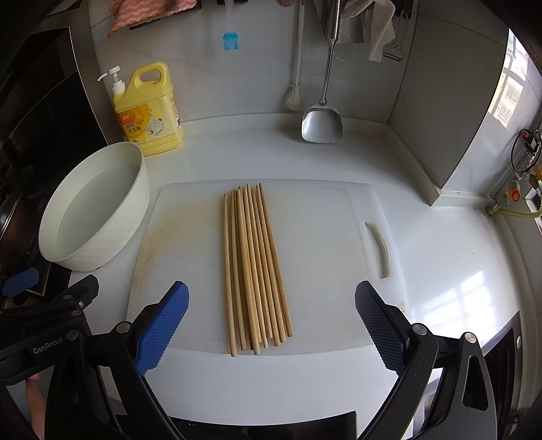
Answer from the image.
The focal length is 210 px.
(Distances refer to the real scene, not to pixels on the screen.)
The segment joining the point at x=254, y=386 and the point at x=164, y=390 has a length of 117 mm.
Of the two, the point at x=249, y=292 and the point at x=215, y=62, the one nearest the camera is the point at x=249, y=292.
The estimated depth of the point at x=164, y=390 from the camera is 176 mm.
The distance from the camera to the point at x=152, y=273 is 257 mm.
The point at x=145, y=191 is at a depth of 308 mm.
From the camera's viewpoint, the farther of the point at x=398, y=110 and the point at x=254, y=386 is the point at x=398, y=110.
